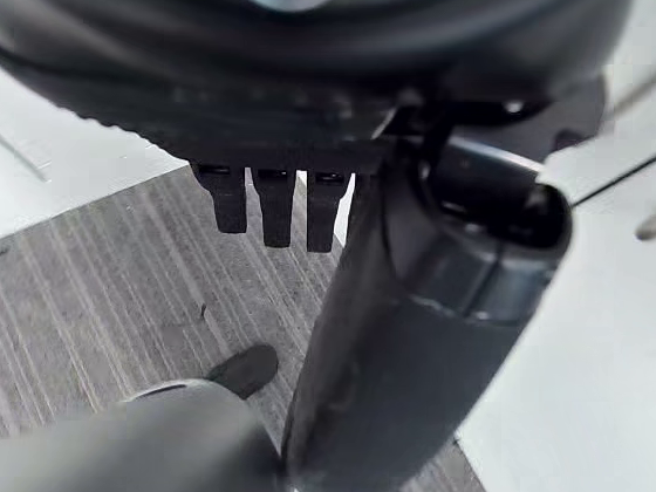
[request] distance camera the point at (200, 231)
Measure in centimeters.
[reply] 63.0 centimeters.
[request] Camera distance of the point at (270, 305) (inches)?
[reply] 24.4 inches.
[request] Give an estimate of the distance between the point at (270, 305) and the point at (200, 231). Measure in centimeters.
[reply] 17.9 centimeters.
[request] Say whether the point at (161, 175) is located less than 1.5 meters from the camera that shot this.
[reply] Yes.
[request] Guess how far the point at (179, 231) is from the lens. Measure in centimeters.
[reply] 62.4 centimeters.
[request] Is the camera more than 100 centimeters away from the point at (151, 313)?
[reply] No.
